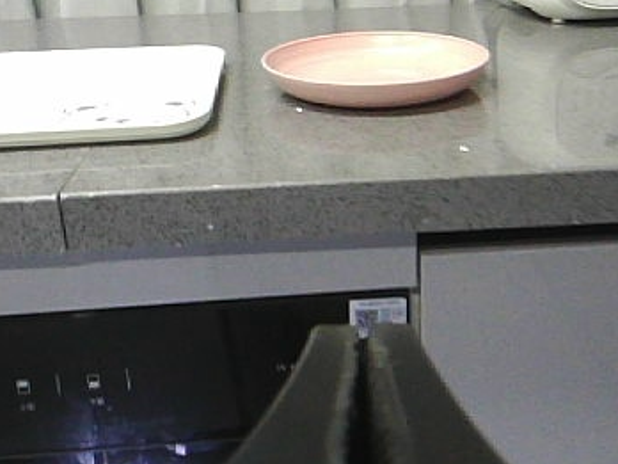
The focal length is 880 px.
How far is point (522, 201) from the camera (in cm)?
57.4
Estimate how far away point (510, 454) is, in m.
0.65
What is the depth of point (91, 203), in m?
0.55
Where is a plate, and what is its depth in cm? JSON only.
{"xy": [350, 68], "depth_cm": 80.8}
